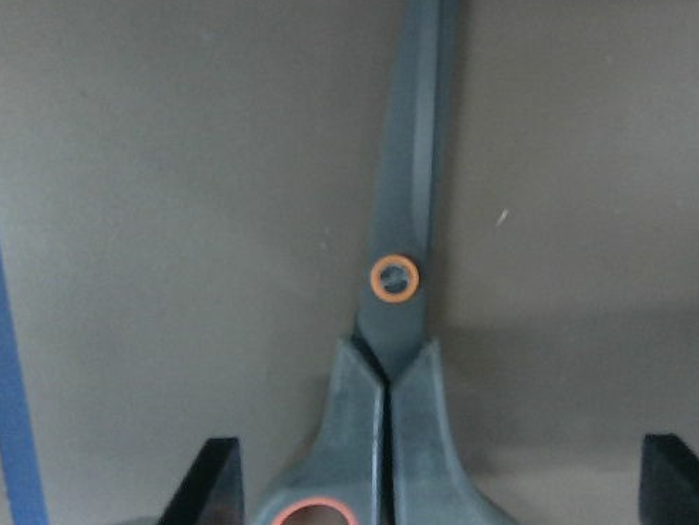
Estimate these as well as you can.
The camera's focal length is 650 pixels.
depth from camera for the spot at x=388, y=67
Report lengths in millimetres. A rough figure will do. That's 148 mm.
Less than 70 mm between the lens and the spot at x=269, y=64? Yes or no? no
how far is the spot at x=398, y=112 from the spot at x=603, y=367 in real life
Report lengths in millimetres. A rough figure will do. Best guess: 78 mm.
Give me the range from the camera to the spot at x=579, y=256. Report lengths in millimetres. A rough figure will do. 150 mm or so.
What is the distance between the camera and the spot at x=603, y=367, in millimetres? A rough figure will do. Looks like 154 mm.
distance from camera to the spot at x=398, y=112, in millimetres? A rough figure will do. Depth: 145 mm.
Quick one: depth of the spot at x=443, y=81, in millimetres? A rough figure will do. 144 mm or so.
